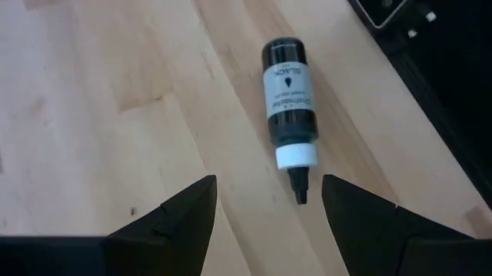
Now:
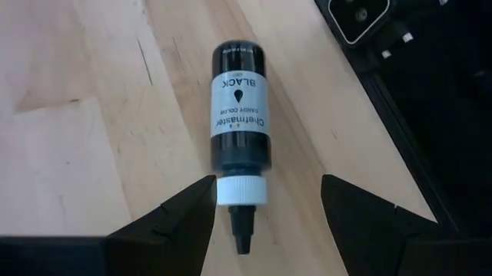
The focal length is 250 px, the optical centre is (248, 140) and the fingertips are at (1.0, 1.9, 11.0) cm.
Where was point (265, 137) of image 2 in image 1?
[311, 113]
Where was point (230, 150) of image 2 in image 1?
[284, 125]
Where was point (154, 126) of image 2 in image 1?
[220, 113]
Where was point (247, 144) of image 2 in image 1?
[297, 119]
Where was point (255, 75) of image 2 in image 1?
[299, 64]
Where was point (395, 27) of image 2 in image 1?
[418, 8]
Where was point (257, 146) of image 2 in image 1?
[306, 120]
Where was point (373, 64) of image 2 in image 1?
[401, 43]
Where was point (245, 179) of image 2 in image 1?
[299, 147]
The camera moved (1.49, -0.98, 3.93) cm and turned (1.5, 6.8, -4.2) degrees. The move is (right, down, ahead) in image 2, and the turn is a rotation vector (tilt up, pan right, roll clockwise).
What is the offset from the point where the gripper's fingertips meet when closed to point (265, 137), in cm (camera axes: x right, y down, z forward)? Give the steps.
In image 1: (311, 113)
Lens distortion: small
Corrected for the turn = (311, 113) rotated by (-1.5, -6.8, 4.2) degrees = (282, 124)
Parallax in x = 282 - 265 = 17 px
Pixels from centre = 282 - 248 = 34 px
Depth = (focal length * move right - pixels from centre * move ahead) / parallax = (250 * 1.49 - 34 * 3.93) / 17 = (372.5 - 133.62) / 17 = 238.88 / 17 = 14.1 cm
Right of the camera = (x - centre x) * depth / focal length = (265 - 248) * 14.1 / 250 = 1.0 cm
Down from the camera = (y - centre y) * depth / focal length = (137 - 140) * 14.1 / 250 = -0.2 cm
Offset = (right, down, depth) - fingertips = (1.0, -0.2, 14.1) - (1.0, 1.9, 11.0) = (0.0, -2.1, 3.1) cm
If I closed now, would that point be between the fingertips? no
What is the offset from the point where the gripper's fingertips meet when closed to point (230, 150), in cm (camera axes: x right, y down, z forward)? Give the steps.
In image 1: (284, 125)
Lens distortion: small
Corrected for the turn = (284, 125) rotated by (-1.5, -6.8, 4.2) degrees = (255, 133)
Parallax in x = 255 - 230 = 25 px
Pixels from centre = 255 - 248 = 7 px
Depth = (focal length * move right - pixels from centre * move ahead) / parallax = (250 * 1.49 - 7 * 3.93) / 25 = (372.5 - 27.51) / 25 = 344.99 / 25 = 13.8 cm
Right of the camera = (x - centre x) * depth / focal length = (230 - 248) * 13.8 / 250 = -1.0 cm
Down from the camera = (y - centre y) * depth / focal length = (150 - 140) * 13.8 / 250 = 0.6 cm
Offset = (right, down, depth) - fingertips = (-1.0, 0.6, 13.8) - (1.0, 1.9, 11.0) = (-2.0, -1.3, 2.8) cm
If I closed now, would that point be between the fingertips? no
